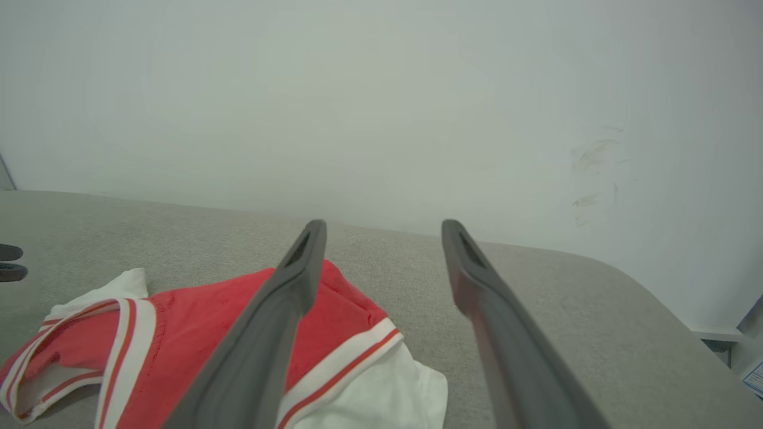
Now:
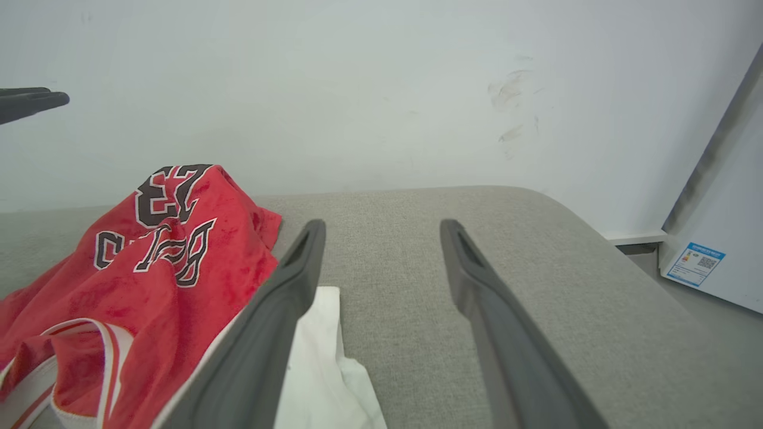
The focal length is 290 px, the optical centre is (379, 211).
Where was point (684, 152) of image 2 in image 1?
out of view
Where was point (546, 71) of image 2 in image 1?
[634, 144]
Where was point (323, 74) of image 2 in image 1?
[409, 117]
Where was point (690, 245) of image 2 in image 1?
out of view
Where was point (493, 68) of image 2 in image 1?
[578, 134]
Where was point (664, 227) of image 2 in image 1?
[740, 327]
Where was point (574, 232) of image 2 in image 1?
[666, 322]
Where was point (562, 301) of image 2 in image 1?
[662, 401]
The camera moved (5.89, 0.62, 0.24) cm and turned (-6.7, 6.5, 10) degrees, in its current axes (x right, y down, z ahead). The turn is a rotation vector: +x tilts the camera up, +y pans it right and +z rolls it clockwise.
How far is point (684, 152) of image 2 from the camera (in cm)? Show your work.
Same point in image 1: out of view, so can't triangulate
Estimated depth ≈ 66.6 cm
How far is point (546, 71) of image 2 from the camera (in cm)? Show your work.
Same point in image 1: (634, 144)
Lens distortion: too large to triangulate
Estimated depth ≈ 54.6 cm
